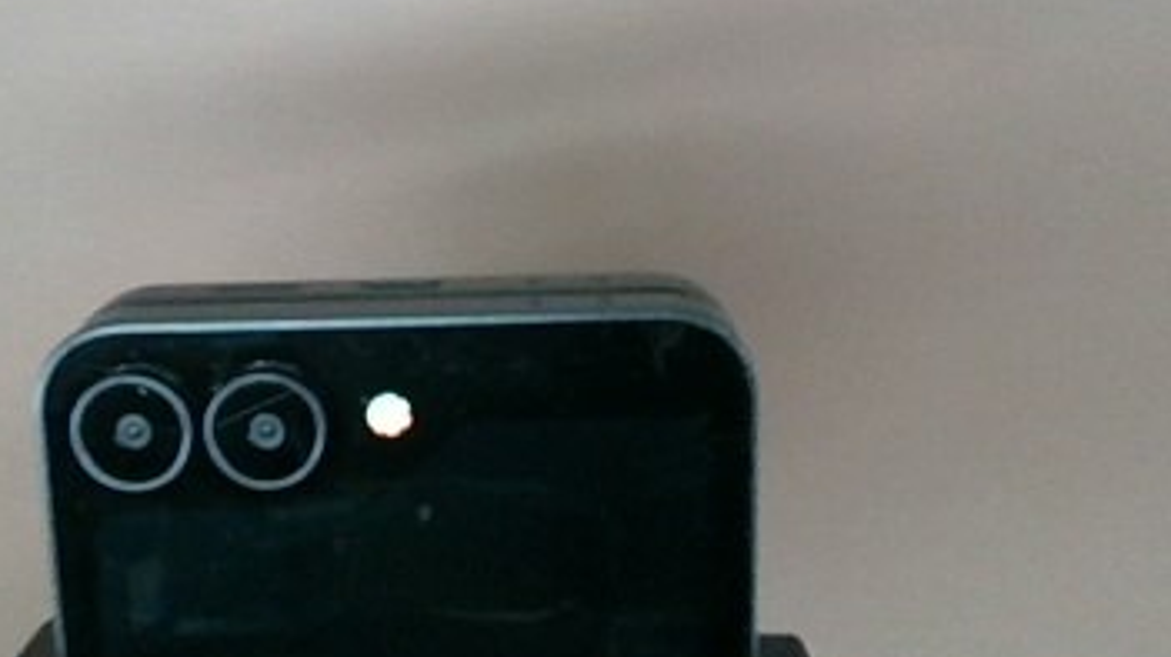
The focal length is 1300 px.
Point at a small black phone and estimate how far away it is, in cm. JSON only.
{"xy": [408, 538], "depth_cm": 12.5}
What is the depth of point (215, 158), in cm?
35.6
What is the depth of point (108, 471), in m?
0.124
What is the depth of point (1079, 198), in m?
0.366
